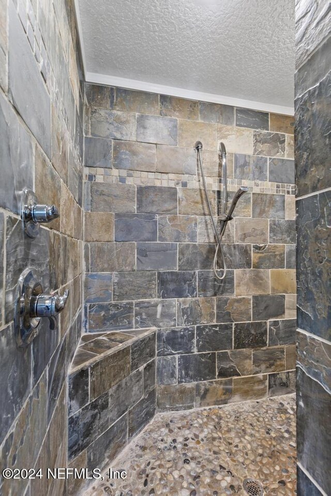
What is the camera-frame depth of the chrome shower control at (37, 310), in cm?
55.8
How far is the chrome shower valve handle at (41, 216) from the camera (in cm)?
56.3
